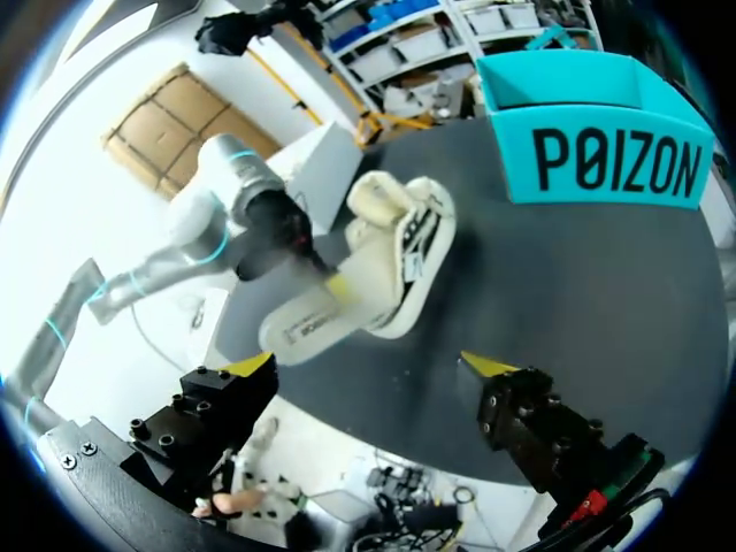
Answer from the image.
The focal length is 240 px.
<question>How far away from the viewer does the spot at pixel (492, 366) sit?</question>
<answer>79 mm</answer>
<question>Distance from camera to the spot at pixel (535, 240): does it exceed 200 mm?</question>
<answer>Yes</answer>
<question>What depth would a depth sensor at the camera report for the spot at pixel (169, 336)?</question>
<answer>1103 mm</answer>
<question>What distance is the spot at pixel (521, 290) from the camera at?</question>
<answer>255 mm</answer>
